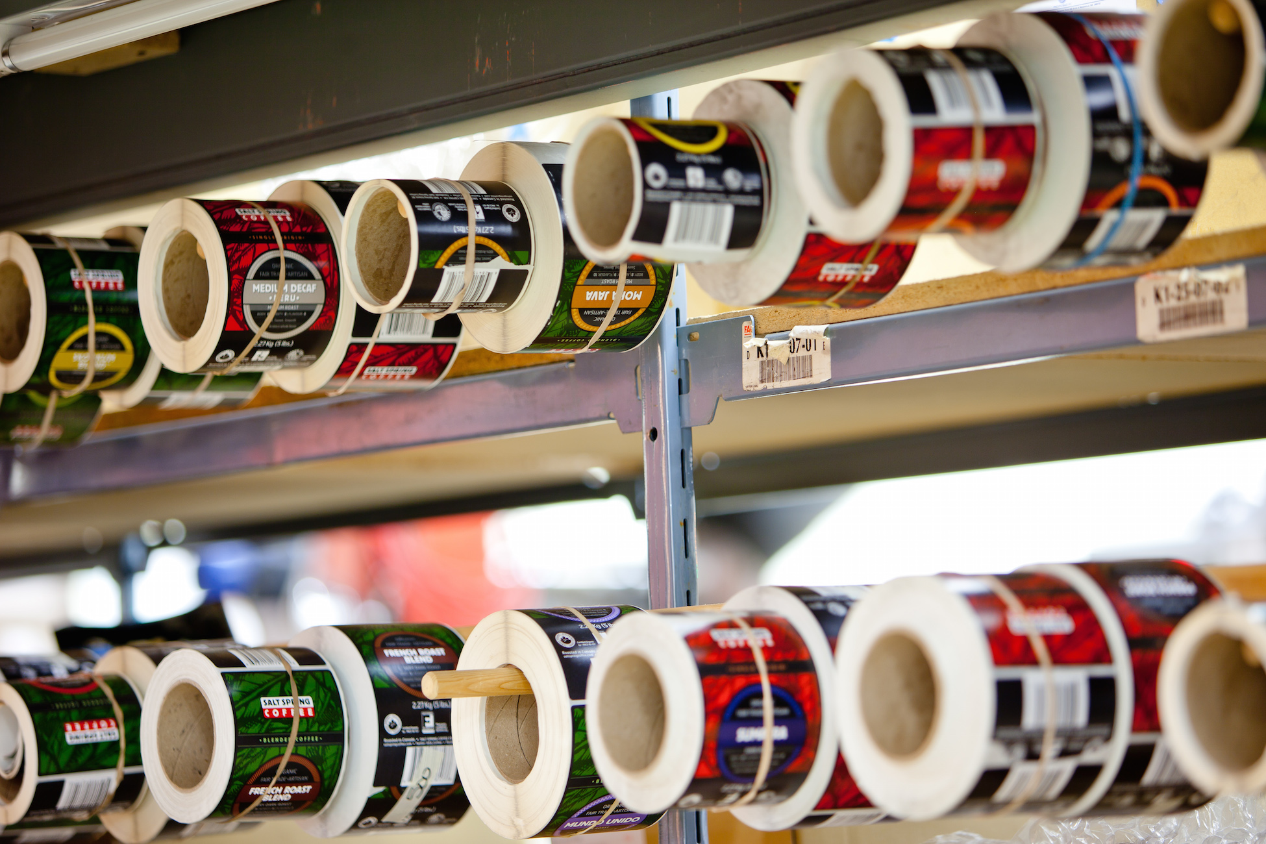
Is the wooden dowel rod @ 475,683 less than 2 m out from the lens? Yes.
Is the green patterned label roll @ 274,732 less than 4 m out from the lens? Yes.
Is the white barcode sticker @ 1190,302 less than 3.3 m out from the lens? Yes.
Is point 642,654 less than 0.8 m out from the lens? No.
